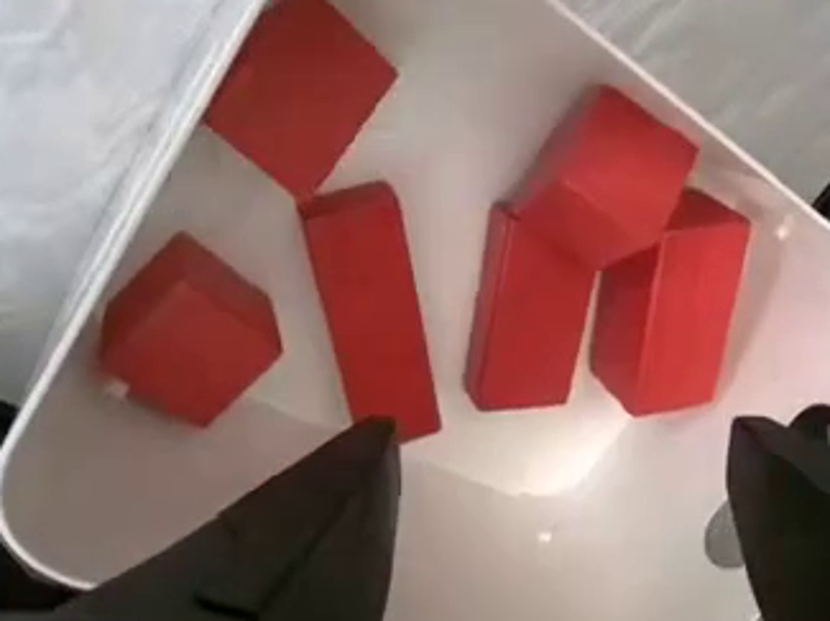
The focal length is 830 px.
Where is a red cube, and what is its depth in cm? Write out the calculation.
Pixel: (187, 328)
Edge pixels: (130, 393), (244, 279)
Apparent size = sqrt((244 - 130)**2 + (393 - 279)**2) = 161 px
True size ~ 3.6 cm
Depth = focal length * true size / apparent size = 830 * 3.6 / 161 = 18.6 cm
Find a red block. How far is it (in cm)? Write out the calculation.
Pixel: (307, 83)
Edge pixels: (246, 153), (353, 27)
Apparent size = sqrt((353 - 246)**2 + (153 - 27)**2) = 165 px
True size ~ 3.4 cm
Depth = focal length * true size / apparent size = 830 * 3.4 / 165 = 17.1 cm
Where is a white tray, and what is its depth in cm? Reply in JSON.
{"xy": [563, 594], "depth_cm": 24.2}
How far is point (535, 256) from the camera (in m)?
0.22
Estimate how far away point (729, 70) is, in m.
0.24
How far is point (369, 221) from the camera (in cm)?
20.5
